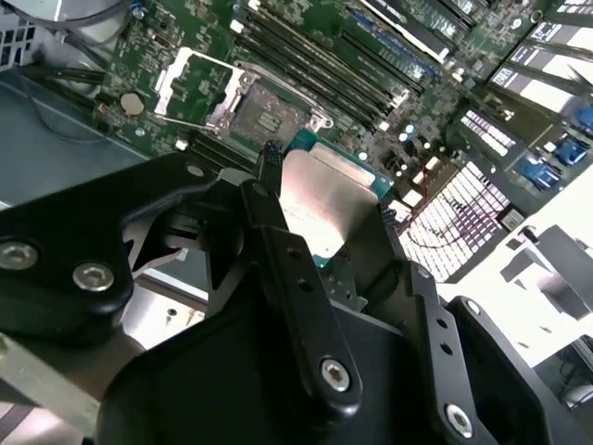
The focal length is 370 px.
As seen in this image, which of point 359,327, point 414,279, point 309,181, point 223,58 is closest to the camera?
point 359,327

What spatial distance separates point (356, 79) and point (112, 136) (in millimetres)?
233

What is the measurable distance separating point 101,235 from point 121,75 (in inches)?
12.01

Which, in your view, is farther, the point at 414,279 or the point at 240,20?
the point at 240,20

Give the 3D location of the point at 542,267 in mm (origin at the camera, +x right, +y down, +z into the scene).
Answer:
(282, 53, 414)

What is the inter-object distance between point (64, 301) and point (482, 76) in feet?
1.174

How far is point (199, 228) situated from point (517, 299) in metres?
0.518

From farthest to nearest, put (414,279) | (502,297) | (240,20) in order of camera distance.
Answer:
(502,297) > (240,20) > (414,279)

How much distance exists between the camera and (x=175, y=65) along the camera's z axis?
0.274m

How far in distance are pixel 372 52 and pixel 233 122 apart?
137 mm

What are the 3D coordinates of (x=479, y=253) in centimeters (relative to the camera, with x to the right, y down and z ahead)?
(12.5, 2.2, 24.8)

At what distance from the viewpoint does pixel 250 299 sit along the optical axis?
80mm

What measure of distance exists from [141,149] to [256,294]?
32.2cm

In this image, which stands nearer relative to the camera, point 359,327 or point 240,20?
point 359,327

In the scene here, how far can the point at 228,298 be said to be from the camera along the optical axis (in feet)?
0.307

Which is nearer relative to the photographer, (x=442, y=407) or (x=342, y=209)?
(x=442, y=407)

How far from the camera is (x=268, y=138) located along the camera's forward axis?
0.349m

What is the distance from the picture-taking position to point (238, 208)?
0.105 meters

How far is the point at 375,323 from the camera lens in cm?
9.0

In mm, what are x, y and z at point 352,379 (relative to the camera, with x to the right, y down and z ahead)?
(10, 27, 63)

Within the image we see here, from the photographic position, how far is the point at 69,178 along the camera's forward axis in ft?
0.920

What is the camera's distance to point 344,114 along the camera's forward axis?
33.8cm

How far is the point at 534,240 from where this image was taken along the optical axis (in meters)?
0.229
